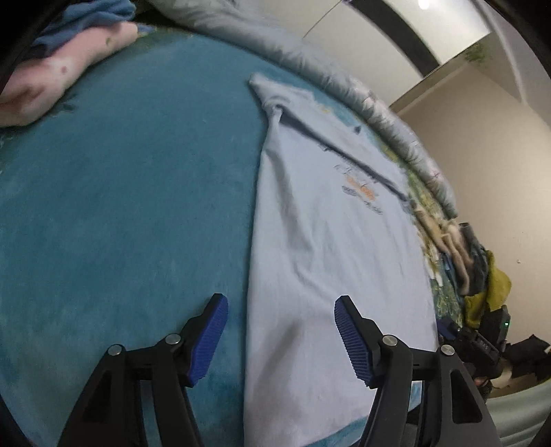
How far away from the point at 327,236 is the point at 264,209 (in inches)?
2.48

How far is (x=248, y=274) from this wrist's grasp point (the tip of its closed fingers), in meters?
0.024

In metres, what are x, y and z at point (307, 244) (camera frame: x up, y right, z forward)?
(-0.002, 0.022, 0.168)

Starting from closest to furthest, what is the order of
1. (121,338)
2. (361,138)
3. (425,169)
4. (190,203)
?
(121,338) < (190,203) < (361,138) < (425,169)

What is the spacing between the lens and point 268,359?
11.4 centimetres

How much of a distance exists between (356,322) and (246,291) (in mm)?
68

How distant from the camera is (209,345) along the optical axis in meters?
0.082

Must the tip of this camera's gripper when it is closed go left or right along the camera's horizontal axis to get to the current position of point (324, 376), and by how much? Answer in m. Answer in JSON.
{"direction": "right", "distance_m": 0.032}

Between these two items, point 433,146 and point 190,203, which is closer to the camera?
point 190,203

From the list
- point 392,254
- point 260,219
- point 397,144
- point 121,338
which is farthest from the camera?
point 397,144

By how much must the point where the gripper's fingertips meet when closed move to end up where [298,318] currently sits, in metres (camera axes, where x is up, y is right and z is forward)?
(-0.017, 0.013, 0.006)

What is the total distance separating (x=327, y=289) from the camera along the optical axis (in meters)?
0.161

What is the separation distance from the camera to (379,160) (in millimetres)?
375

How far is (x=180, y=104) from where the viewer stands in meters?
0.164

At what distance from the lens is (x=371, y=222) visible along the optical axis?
252 millimetres

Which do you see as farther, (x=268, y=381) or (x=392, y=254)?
(x=392, y=254)

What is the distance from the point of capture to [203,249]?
12.2 cm

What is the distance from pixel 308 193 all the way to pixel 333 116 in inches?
12.55

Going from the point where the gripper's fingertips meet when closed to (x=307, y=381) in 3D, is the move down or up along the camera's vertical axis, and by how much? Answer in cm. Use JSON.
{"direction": "down", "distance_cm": 5.8}

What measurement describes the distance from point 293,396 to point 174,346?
0.283ft

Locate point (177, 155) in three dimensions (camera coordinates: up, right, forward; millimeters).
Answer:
(65, -77, 139)

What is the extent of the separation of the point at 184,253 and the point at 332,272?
0.116 metres

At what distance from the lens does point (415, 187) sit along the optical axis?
0.564m

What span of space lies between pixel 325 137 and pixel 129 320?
311 millimetres

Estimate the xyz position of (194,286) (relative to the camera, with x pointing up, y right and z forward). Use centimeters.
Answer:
(-2.5, -4.7, 11.0)

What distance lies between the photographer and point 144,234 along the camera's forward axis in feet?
0.340
